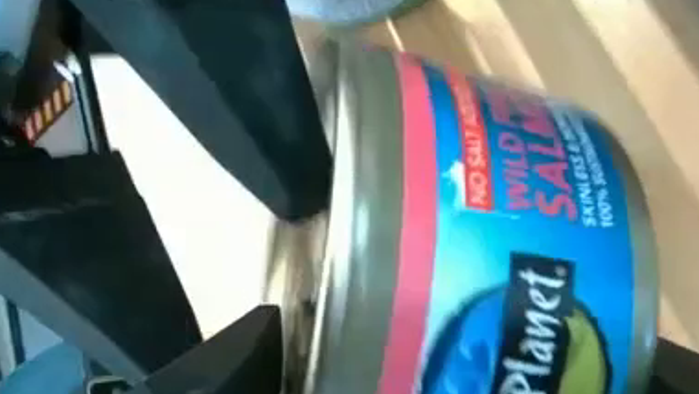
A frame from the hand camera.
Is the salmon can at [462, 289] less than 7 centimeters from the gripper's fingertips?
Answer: yes
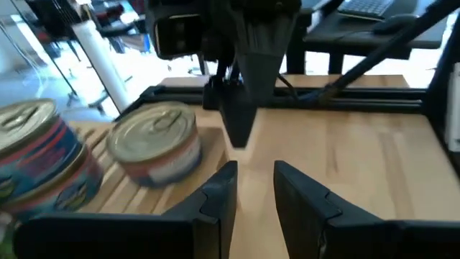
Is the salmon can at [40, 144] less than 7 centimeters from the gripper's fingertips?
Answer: no
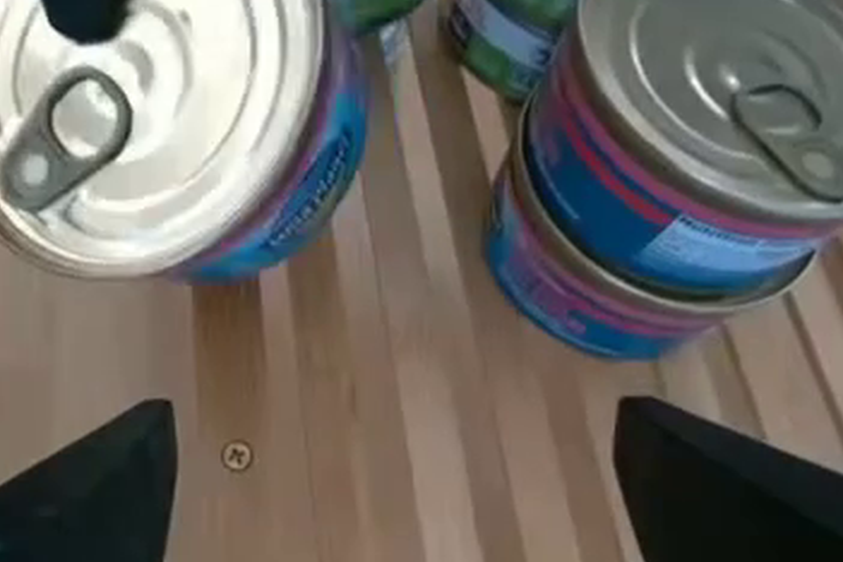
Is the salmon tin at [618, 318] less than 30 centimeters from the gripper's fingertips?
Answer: yes
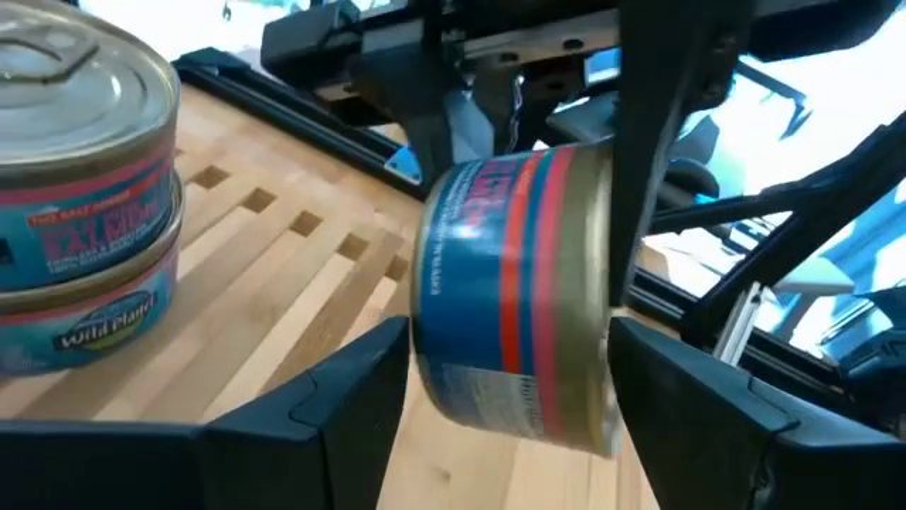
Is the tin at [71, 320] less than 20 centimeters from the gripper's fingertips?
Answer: yes
